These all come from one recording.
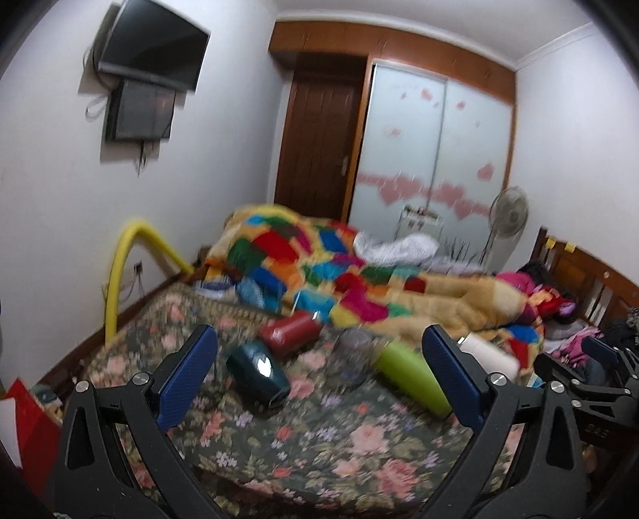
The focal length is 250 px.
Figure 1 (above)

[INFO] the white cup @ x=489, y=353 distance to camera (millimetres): 326
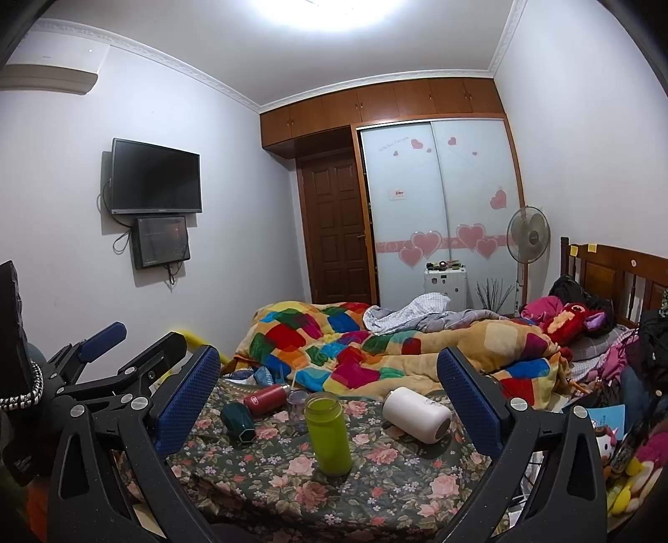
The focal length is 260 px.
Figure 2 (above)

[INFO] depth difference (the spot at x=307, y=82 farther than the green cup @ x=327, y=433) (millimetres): 1636
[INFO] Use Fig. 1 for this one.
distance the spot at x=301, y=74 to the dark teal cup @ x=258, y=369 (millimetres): 3076
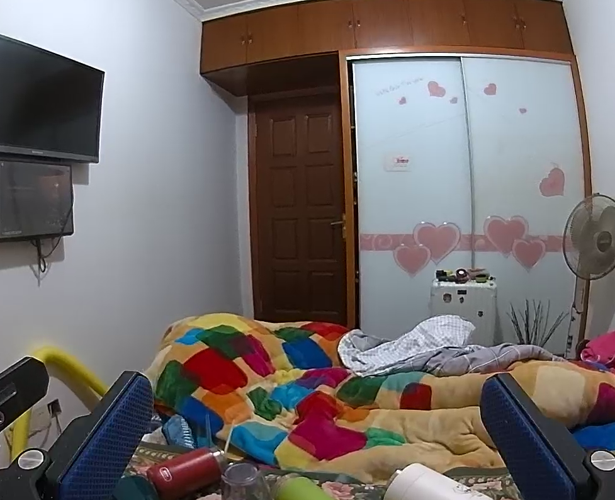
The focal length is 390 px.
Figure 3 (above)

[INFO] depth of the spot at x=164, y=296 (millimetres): 2108
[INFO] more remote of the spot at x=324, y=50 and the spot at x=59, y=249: spot at x=324, y=50
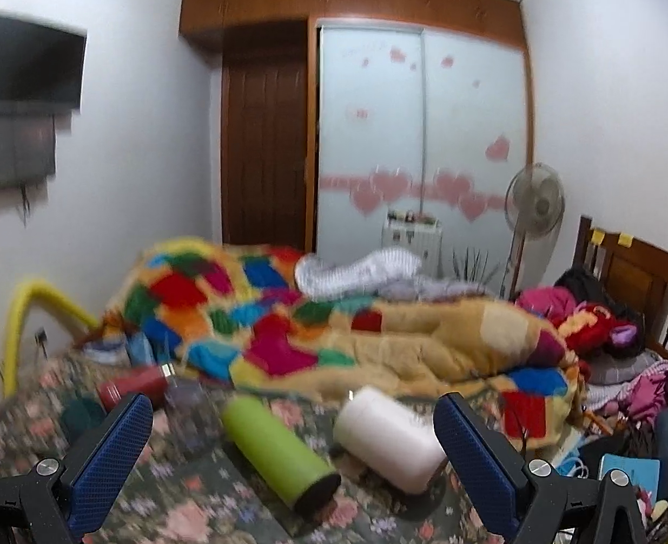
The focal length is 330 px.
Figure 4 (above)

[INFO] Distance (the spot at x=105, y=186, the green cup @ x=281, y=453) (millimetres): 1740
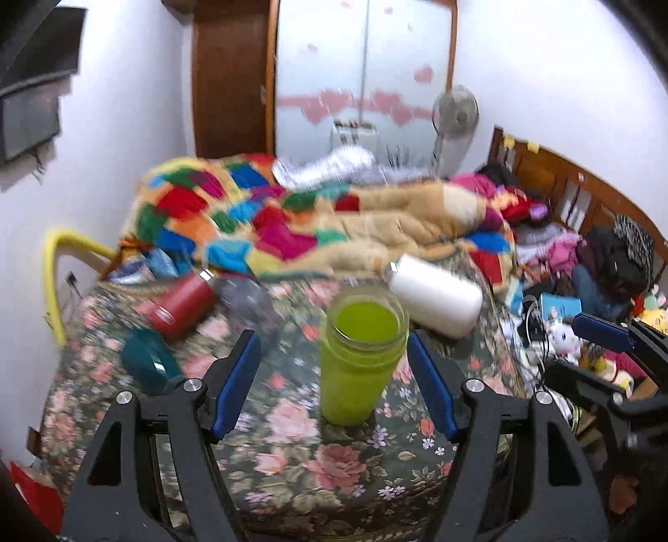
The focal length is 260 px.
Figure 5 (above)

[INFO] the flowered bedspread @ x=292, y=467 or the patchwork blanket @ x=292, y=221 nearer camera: flowered bedspread
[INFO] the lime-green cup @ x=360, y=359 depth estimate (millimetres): 148
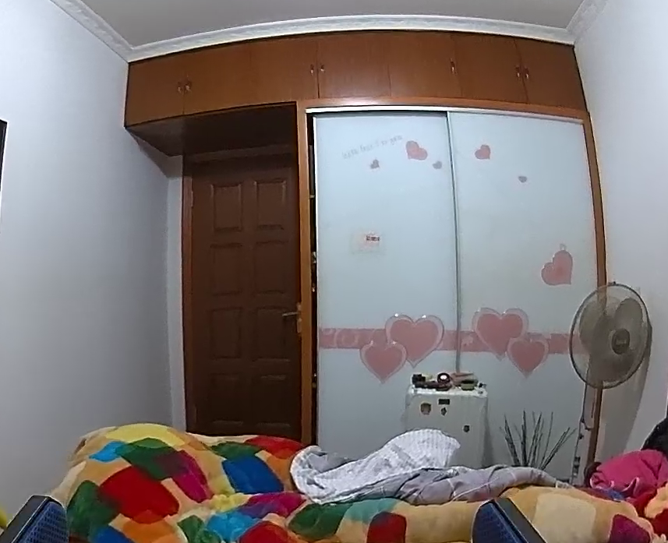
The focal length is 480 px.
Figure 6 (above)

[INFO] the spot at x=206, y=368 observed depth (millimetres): 2941
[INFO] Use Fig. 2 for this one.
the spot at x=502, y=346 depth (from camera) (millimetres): 672
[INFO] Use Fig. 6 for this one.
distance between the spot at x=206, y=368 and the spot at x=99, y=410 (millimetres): 924
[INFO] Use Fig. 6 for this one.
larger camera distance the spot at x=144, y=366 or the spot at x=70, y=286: spot at x=144, y=366
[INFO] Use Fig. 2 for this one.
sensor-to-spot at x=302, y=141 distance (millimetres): 2482
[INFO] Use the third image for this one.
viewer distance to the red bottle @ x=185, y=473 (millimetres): 476
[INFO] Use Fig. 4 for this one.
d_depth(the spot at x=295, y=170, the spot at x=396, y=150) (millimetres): 641
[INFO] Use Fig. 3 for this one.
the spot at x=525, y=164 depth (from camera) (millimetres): 1998
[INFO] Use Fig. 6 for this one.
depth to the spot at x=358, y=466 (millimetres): 1186
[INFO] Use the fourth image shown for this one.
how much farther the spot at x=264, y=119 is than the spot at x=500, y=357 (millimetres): 1923
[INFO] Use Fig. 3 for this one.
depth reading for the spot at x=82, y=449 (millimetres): 71
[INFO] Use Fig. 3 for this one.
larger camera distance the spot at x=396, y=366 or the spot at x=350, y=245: spot at x=350, y=245
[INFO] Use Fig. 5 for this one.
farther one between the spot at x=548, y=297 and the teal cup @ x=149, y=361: spot at x=548, y=297
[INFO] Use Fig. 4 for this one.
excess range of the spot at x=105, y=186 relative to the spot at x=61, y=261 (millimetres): 287
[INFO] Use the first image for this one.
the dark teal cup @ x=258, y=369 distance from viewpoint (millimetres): 298
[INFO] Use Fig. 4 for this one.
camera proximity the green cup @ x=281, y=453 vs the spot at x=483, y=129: green cup @ x=281, y=453
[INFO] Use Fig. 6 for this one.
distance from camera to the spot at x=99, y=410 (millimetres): 2078
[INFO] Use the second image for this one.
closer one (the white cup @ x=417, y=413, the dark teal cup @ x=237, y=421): white cup
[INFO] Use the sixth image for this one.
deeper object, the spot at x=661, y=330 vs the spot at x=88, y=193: spot at x=88, y=193
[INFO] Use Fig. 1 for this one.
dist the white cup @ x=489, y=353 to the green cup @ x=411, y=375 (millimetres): 153
